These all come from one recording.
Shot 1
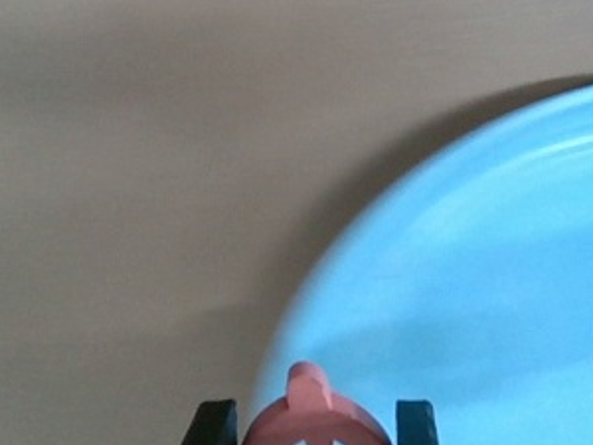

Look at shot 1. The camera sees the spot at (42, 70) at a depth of 18 cm.
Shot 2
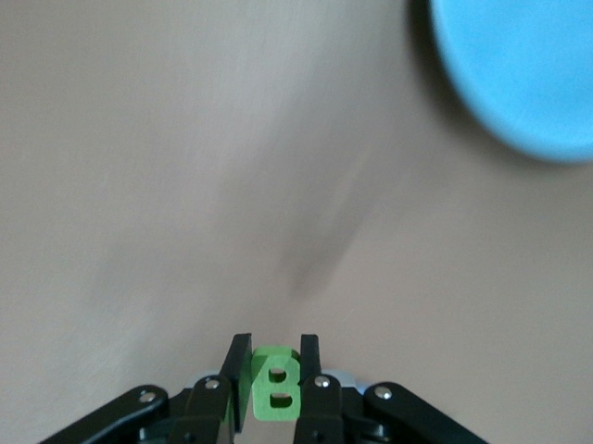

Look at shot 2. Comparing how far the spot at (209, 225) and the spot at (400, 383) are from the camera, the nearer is the spot at (209, 225).
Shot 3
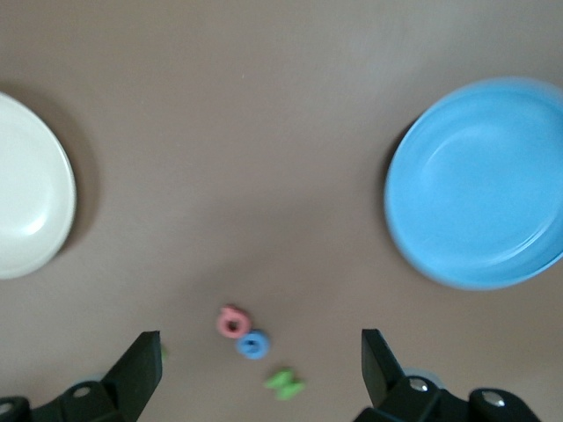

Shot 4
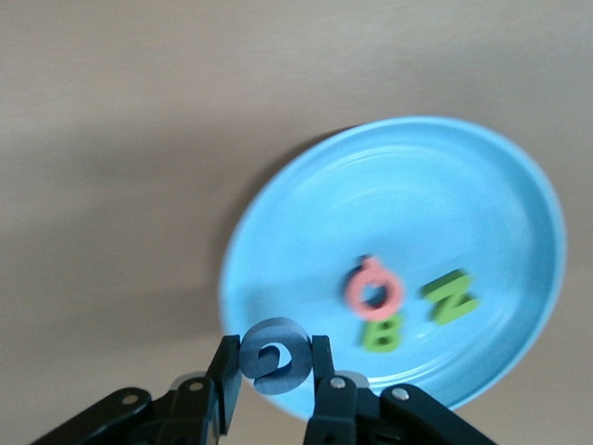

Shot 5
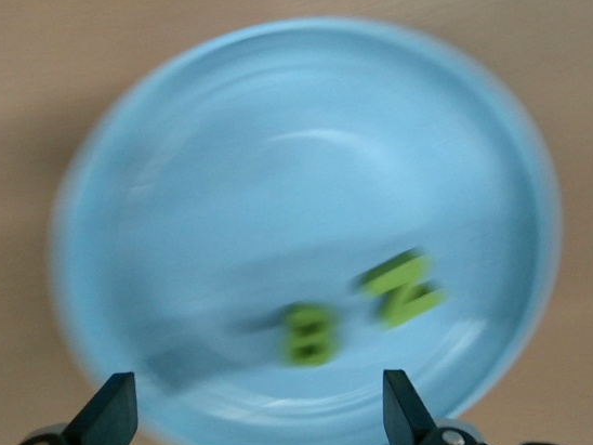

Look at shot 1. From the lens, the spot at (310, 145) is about 19 cm away.
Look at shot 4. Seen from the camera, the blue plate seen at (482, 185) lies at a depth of 21 cm.
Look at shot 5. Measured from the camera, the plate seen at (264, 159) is 17 cm away.
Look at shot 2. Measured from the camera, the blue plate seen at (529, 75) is 23 cm away.
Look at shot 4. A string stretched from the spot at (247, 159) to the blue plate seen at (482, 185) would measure 14 cm.
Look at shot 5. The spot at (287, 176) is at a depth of 17 cm.
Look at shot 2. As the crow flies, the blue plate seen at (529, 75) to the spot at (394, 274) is 16 cm.
